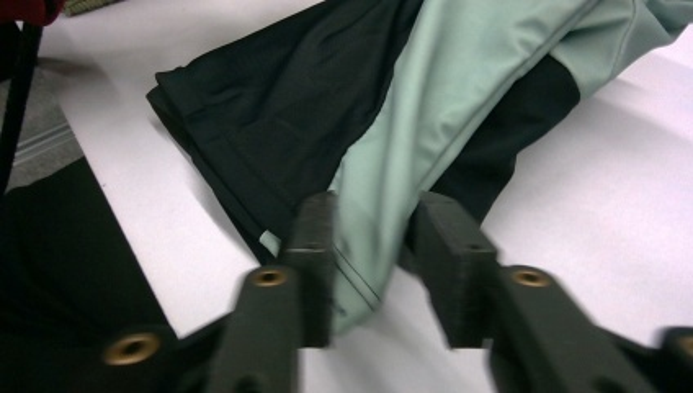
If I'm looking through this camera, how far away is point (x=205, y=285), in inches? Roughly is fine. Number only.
6
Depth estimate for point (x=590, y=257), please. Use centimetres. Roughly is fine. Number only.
15
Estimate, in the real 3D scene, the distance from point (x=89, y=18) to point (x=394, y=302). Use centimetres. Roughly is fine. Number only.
33
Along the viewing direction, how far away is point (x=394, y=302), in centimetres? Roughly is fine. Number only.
14
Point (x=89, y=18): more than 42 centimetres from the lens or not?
no
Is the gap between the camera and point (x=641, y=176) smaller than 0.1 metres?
no
